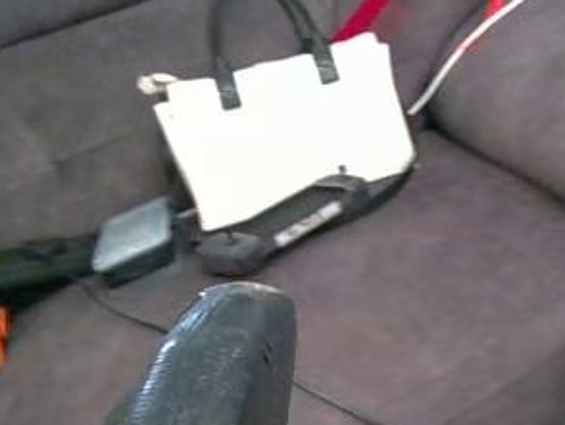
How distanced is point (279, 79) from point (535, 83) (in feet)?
1.021

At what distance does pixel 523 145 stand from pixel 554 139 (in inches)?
2.27

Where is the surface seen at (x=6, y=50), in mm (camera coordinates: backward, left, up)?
(-1103, 359, 211)

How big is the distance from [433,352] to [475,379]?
0.048 meters

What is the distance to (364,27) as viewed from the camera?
102.1 cm

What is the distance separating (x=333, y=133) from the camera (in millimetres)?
970

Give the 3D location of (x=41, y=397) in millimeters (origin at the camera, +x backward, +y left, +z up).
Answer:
(-820, 243, -190)

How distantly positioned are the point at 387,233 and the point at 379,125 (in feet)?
0.598

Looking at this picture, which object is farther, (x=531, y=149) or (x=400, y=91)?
(x=400, y=91)

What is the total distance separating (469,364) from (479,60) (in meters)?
0.468

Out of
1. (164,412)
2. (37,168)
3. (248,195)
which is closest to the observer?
(164,412)

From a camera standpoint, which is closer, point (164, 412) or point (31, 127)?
point (164, 412)

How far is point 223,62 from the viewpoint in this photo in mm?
1059

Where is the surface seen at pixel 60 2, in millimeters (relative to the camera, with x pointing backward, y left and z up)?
(-1095, 287, 274)

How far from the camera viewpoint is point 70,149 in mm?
1080

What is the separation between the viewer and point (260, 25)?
107.7cm

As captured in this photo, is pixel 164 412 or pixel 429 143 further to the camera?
pixel 429 143

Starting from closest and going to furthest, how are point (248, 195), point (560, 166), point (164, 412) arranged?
point (164, 412) → point (560, 166) → point (248, 195)

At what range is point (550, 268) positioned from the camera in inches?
29.38

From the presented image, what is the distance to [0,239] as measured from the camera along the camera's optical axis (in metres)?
1.077

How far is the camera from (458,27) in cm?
110.6

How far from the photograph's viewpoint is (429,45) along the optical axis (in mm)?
1104

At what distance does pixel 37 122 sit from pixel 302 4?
0.383 m
